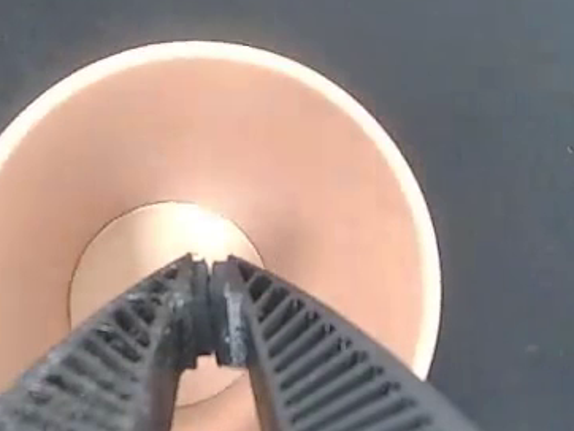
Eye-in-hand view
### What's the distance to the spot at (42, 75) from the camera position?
approx. 22.0 centimeters

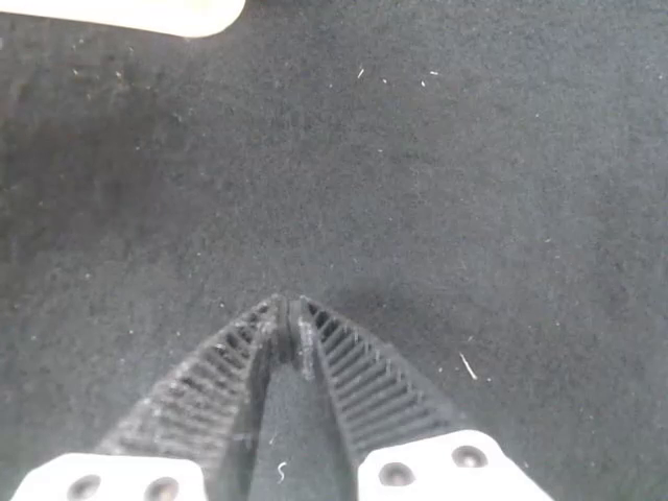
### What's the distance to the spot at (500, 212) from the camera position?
approx. 16.0 centimeters

